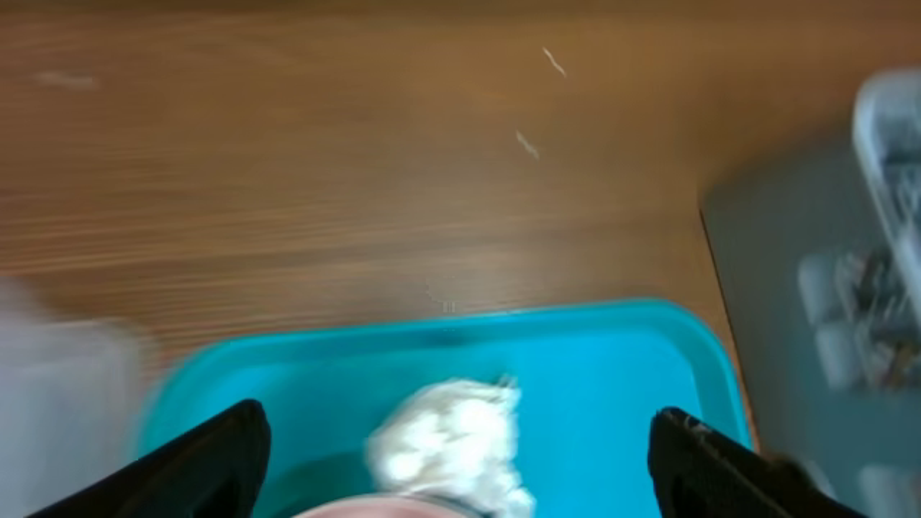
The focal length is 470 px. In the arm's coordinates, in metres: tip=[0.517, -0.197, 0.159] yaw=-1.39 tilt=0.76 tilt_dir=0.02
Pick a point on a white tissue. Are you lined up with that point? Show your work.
White tissue: at (442, 446)
Spot straight below the gripper: (418, 410)
Gap right in the picture ≈ 0.010 m
Gap up in the picture ≈ -0.015 m
Picture right, in the arm's axes = (cos(yaw), sin(yaw)) = (cos(-1.39), sin(-1.39)) = (0.180, -0.984)
Picture up, in the arm's axes = (-sin(yaw), cos(yaw)) = (0.984, 0.180)
Move = gap right × picture right + gap up × picture up = 0.010 × (0.180, -0.984) + (-0.015) × (0.984, 0.180) = (-0.013, -0.013) m
Goal = tip + move = (0.517, -0.197) + (-0.013, -0.013) = (0.504, -0.210) m
Length of the move = √((-0.013)² + (-0.013)²) = 0.018 m
Lined up (within 0.02 m)? 0.018 < 0.02, so yes
